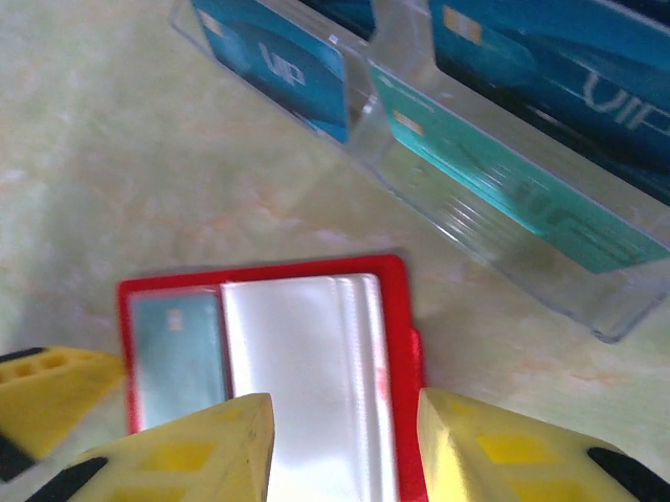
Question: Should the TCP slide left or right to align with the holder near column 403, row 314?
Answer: Right.

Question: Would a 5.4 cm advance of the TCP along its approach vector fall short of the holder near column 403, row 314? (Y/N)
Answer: Y.

